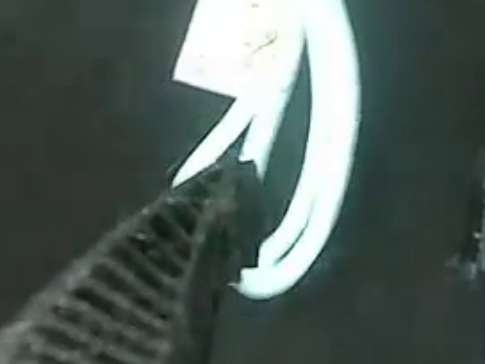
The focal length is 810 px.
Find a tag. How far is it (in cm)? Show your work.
Location: (232, 45)
Opposite edges: (191, 23), (279, 52)
Span in the image = sqrt((279 - 191)^2 + (52 - 23)^2) = 93 px
Real span ≈ 2.5 cm
Depth = focal length * real span / span in the image = 810 * 2.5 / 93 = 21.8 cm
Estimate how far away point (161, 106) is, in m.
0.215
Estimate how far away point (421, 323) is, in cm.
22.2
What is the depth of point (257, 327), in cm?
21.7
